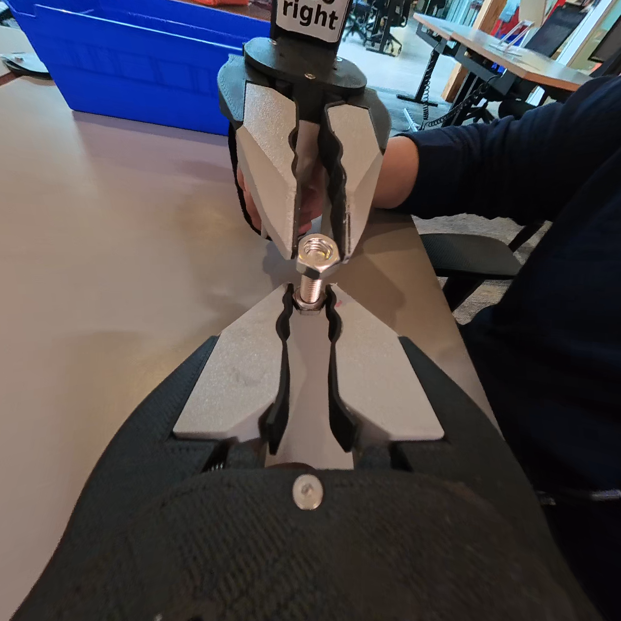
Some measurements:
Report the point-to-point distance between the spot at (x=347, y=165) and the spot at (x=106, y=134). Give it in mm. 403
What's the range from the camera to the spot at (x=188, y=153)? Give it in mm. 349
Give me the difference in range between the spot at (x=28, y=122) and the spot at (x=347, y=165), the first being farther. Give it in mm. 217
When you look at this photo, can you tell me which of the two, the spot at (x=345, y=57) or the spot at (x=546, y=239), is positioned farther away from the camera that took it? spot at (x=345, y=57)
In this picture, how far from the camera is the spot at (x=74, y=377)? Give it in mm. 169
Under 700 millimetres from the camera, the spot at (x=106, y=134)? Yes.
Any idea how far the spot at (x=74, y=377) is from the spot at (x=546, y=239)? Give it in mm. 426
Between the spot at (x=188, y=153) and the spot at (x=345, y=57), how far is it? Give it in mm. 5141
